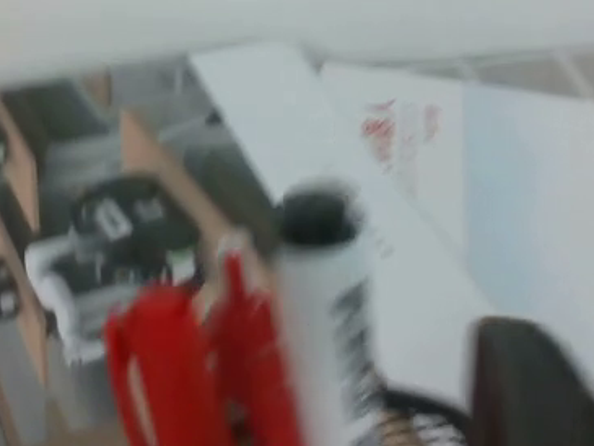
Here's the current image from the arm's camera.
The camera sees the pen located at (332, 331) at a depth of 17.4 cm.
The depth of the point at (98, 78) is 41.1 cm.
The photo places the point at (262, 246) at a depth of 34.6 cm.
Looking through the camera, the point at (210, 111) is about 40.3 cm away.
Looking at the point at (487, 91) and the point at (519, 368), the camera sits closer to the point at (519, 368).
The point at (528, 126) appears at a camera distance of 41.6 cm.
